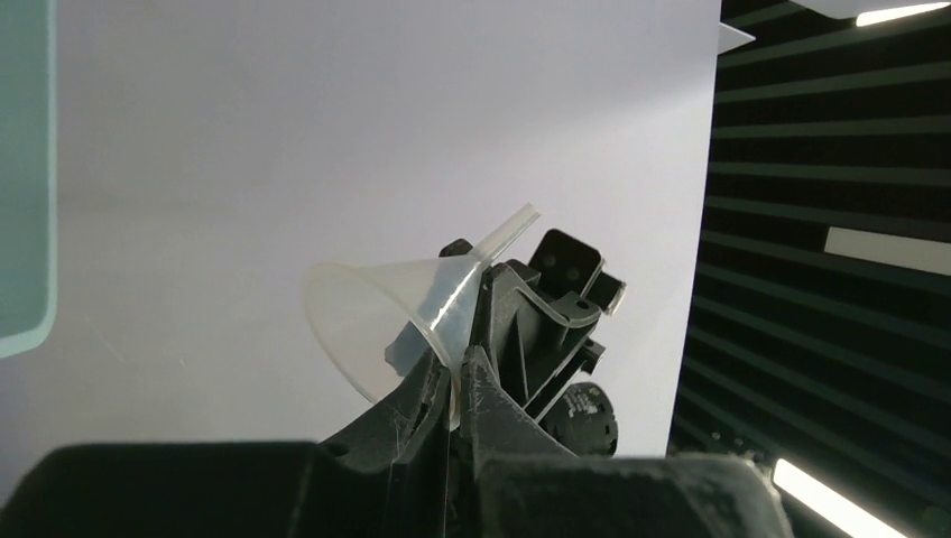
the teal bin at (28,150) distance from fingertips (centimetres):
33.1
